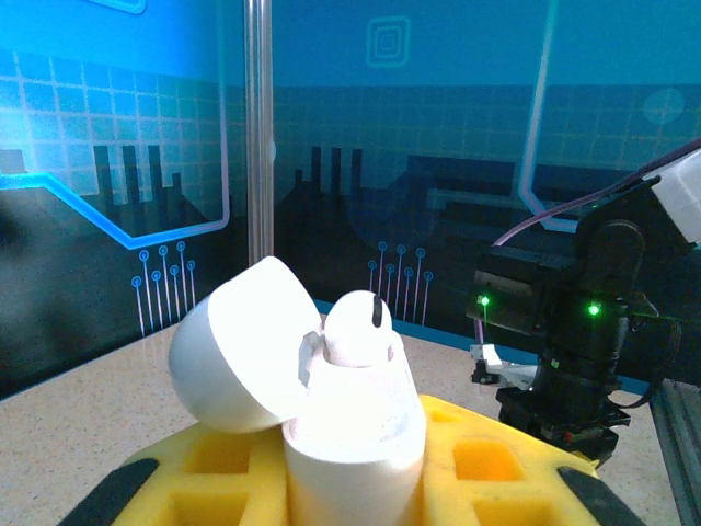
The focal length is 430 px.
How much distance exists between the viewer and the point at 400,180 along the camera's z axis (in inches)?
29.18

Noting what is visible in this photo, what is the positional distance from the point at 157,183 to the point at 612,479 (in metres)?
0.720

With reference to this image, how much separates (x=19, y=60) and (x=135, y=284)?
33.0 cm

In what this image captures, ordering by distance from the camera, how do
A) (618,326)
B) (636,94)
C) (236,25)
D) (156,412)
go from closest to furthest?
(618,326), (156,412), (636,94), (236,25)

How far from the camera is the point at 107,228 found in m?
0.622

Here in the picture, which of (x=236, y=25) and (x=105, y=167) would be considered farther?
(x=236, y=25)

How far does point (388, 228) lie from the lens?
77.4cm

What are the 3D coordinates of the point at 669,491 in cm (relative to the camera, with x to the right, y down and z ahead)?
(31.5, 22.6, 41.7)

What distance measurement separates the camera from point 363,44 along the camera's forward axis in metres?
0.715

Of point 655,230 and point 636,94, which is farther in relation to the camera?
point 636,94

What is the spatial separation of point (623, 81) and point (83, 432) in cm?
79.1

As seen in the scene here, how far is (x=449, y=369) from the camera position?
24.45 inches

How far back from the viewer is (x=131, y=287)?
26.53 inches

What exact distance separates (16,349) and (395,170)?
0.609 metres

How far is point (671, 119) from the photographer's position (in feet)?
1.799

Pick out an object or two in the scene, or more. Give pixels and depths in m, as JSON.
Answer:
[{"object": "case", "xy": [356, 427], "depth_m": 0.061}]

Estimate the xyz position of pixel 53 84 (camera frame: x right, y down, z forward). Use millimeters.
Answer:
(-373, -222, 529)

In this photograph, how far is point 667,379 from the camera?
61.3 cm
